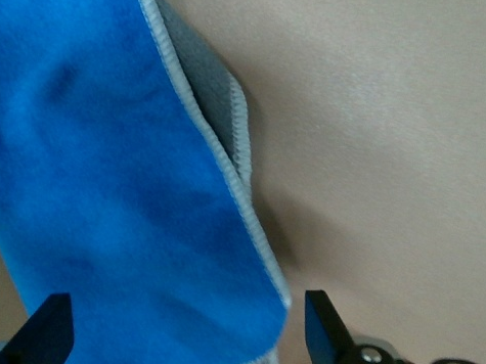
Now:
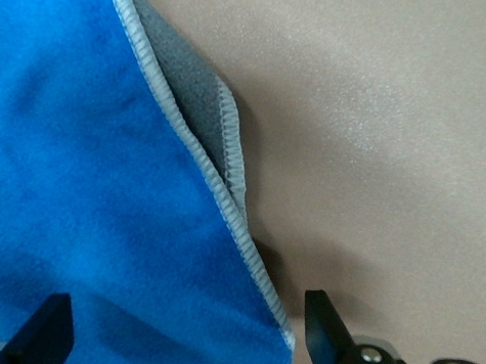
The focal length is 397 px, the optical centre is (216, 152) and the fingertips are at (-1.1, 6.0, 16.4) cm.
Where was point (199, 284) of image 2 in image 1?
[209, 251]
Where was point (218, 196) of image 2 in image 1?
[227, 176]
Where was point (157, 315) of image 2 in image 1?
[172, 275]
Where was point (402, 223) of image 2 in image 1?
[382, 199]
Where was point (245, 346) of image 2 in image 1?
[246, 303]
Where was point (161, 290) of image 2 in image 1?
[176, 255]
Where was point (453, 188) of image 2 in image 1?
[426, 171]
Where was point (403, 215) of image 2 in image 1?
[383, 192]
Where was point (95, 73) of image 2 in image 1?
[124, 68]
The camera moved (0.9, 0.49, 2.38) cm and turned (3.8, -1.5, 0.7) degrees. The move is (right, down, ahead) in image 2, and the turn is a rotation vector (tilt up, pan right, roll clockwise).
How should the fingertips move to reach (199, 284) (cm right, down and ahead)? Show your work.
Match in image 1: (209, 251)
Lens distortion: small
Without the rotation = (209, 251) rotated by (-3.8, 1.5, -0.7) degrees = (221, 279)
Shift in x = 221 − 199 = 22 px
Pixels from centre = 221 − 216 = 5 px
Depth = (focal length × move right − pixels from centre × move ahead) / shift = (397 × 0.9 − 5 × 2.38) / 22 = (357.3 − 11.9) / 22 = 345.4 / 22 = 15.7 cm
Right of the camera = (x − centre x) × depth / focal length = (199 − 216) × 15.7 / 397 = -0.7 cm
Down from the camera = (y − centre y) × depth / focal length = (284 − 152) × 15.7 / 397 = 5.2 cm
Offset = (right, down, depth) − fingertips = (-0.7, 5.2, 15.7) − (-1.1, 6.0, 16.4) = (0.4, -0.8, -0.7) cm
Between the fingers? yes
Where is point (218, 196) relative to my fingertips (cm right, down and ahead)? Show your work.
Match in image 1: (227, 176)
Lens distortion: small
Without the rotation = (227, 176) rotated by (-3.8, 1.5, -0.7) degrees = (238, 202)
Shift in x = 238 − 218 = 20 px
Pixels from centre = 238 − 216 = 22 px
Depth = (focal length × move right − pixels from centre × move ahead) / shift = (397 × 0.9 − 22 × 2.38) / 20 = (357.3 − 52.36) / 20 = 304.94 / 20 = 15.2 cm
Right of the camera = (x − centre x) × depth / focal length = (218 − 216) × 15.2 / 397 = 0.1 cm
Down from the camera = (y − centre y) × depth / focal length = (196 − 152) × 15.2 / 397 = 1.7 cm
Offset = (right, down, depth) − fingertips = (0.1, 1.7, 15.2) − (-1.1, 6.0, 16.4) = (1.2, -4.3, -1.2) cm
Between the fingers? no
